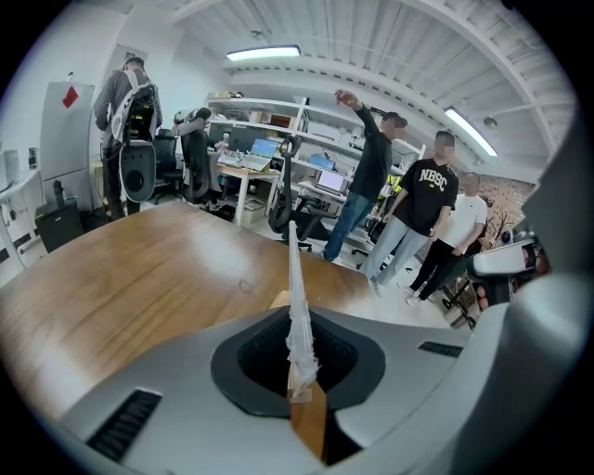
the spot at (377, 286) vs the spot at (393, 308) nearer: spot at (393, 308)
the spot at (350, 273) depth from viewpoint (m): 0.3
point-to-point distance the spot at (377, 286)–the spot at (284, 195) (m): 1.5
